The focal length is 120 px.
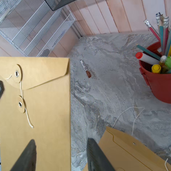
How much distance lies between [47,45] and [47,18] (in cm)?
13.7

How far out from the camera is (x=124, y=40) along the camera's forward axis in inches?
22.36

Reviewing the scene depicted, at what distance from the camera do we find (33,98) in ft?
0.492

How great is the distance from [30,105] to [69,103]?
0.068m

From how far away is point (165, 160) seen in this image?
300 millimetres

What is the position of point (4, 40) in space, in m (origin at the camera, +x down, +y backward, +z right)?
(-0.220, -0.557, -0.424)

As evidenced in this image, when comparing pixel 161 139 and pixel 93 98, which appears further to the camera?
pixel 93 98

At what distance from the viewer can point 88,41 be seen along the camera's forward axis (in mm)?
729

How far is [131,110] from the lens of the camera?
1.291 feet

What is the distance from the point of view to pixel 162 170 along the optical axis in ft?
0.961

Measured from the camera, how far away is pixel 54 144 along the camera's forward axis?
145mm

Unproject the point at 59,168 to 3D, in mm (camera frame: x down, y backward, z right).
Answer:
(92, -147, -32)

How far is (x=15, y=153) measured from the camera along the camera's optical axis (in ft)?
0.630

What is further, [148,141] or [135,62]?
[135,62]

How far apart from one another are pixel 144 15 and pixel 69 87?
538mm

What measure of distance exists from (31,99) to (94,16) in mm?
638

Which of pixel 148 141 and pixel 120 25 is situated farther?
pixel 120 25
